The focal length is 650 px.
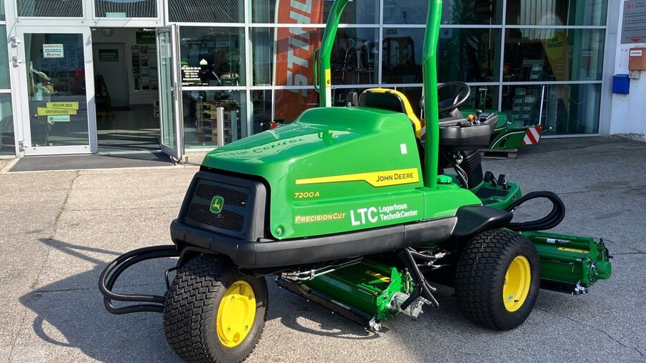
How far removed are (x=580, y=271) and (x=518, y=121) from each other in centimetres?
923

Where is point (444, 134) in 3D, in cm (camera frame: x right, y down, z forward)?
(83, -32, 446)

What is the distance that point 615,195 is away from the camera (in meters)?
7.91

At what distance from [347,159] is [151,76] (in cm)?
1674

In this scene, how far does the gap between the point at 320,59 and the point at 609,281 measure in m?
2.75

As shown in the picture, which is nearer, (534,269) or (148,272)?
(534,269)

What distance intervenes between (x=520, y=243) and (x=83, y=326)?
9.17 ft

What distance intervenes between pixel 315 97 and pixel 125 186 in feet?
15.2

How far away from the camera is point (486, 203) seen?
5.20 meters

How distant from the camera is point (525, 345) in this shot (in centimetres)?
389

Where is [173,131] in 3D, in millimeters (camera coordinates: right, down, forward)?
(-2406, -807, 10405)

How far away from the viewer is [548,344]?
154 inches

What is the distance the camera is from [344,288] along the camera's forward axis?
12.7 ft

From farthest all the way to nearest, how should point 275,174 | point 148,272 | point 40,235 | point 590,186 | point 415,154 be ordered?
point 590,186 → point 40,235 → point 148,272 → point 415,154 → point 275,174

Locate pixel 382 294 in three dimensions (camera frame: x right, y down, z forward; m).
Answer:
(0.34, 0.64, 3.68)

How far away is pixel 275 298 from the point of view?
180 inches

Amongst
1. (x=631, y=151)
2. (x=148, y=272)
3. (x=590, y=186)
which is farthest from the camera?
(x=631, y=151)

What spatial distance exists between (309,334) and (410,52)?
9.04 meters

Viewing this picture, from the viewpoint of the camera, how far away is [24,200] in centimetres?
759

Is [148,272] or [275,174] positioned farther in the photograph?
[148,272]

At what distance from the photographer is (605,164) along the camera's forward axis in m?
10.0

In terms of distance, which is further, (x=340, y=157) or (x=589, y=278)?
(x=589, y=278)

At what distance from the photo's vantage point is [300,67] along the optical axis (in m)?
11.7
